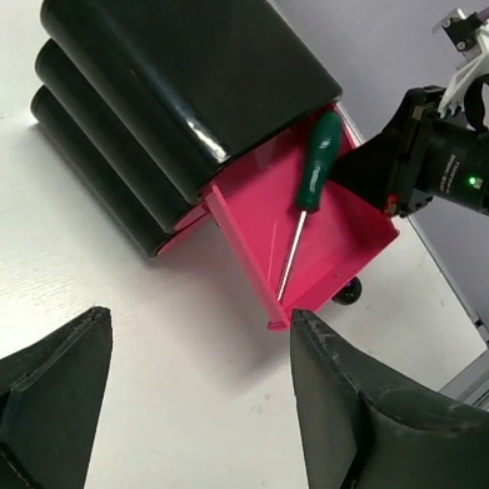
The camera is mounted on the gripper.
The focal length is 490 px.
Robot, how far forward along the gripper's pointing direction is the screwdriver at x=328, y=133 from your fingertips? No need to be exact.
0.29 m

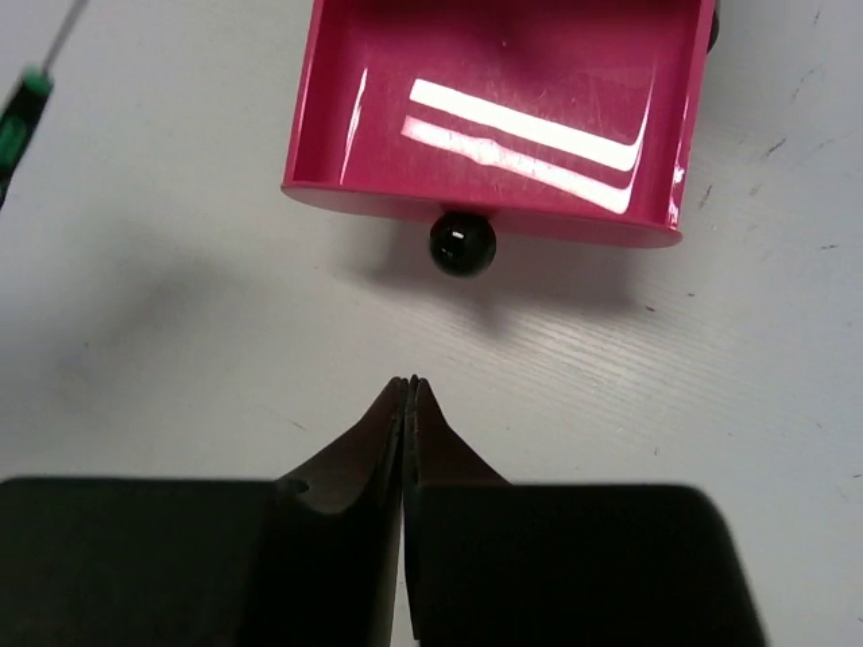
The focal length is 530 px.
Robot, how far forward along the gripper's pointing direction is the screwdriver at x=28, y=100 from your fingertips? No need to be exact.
0.12 m

